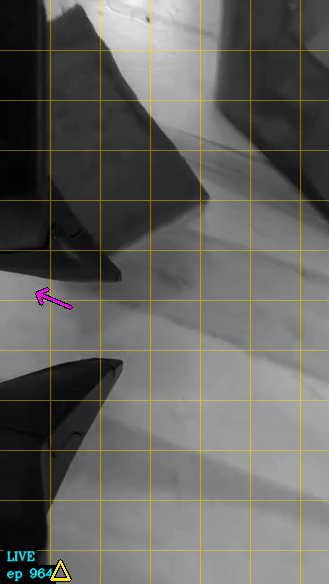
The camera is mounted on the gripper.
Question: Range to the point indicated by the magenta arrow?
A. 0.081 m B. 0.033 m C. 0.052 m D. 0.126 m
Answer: D

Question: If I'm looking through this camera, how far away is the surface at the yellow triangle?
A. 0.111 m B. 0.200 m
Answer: A

